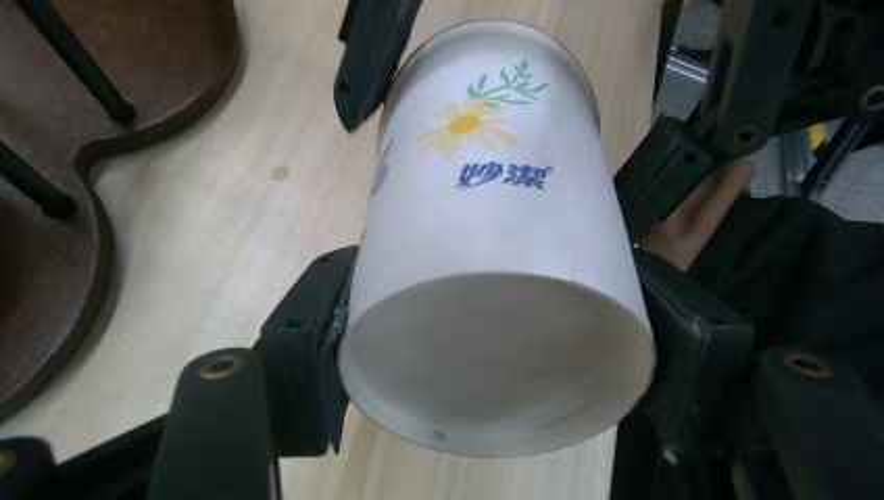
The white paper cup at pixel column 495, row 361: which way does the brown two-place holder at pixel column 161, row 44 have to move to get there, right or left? Right
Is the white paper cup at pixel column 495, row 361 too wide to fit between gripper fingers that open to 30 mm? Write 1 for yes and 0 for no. 1
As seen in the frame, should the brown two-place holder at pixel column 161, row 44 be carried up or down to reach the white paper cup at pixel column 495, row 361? Down
